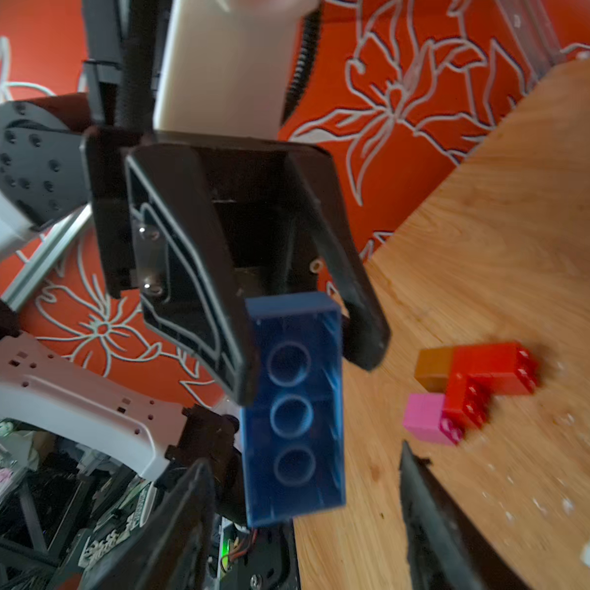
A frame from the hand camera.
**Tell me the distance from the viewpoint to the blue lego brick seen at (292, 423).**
~11.4 cm

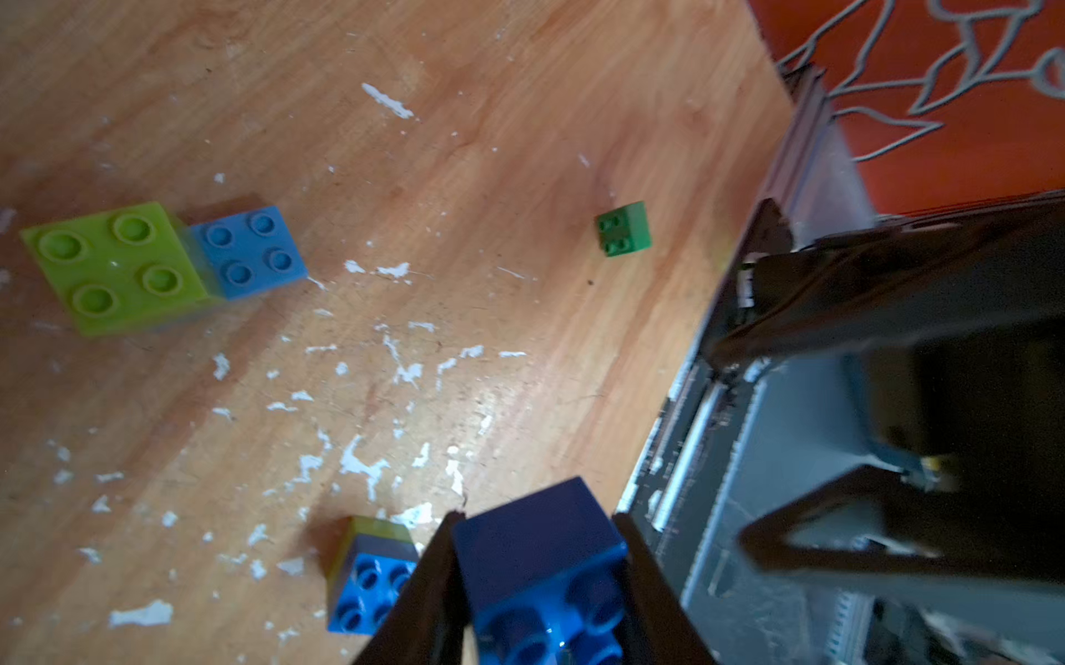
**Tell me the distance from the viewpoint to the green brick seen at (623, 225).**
~27.3 cm

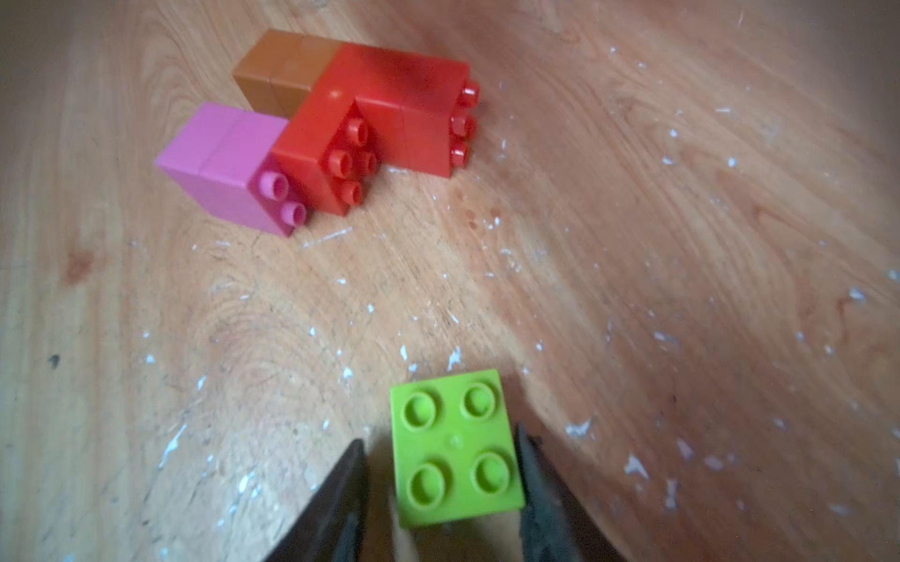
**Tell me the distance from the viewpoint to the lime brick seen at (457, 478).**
~8.2 cm

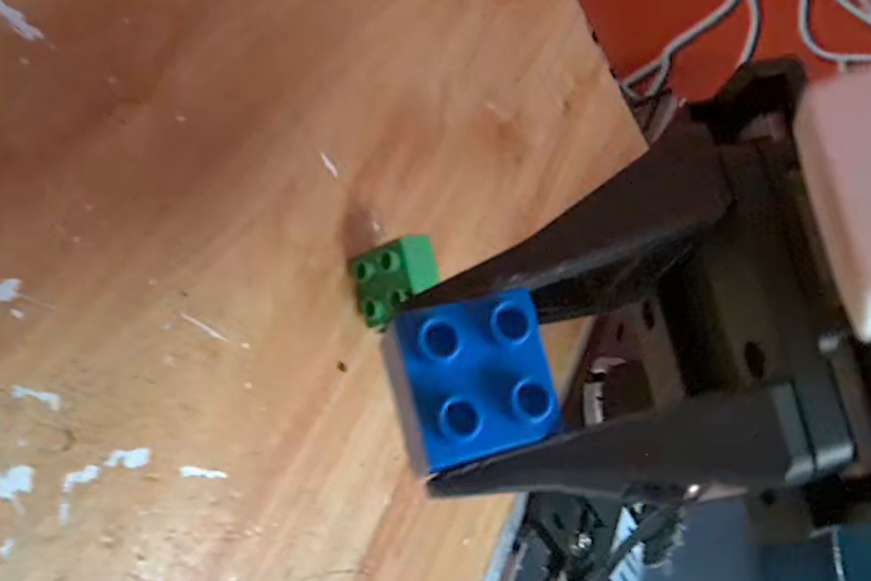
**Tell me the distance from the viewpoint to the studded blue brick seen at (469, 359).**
~19.7 cm

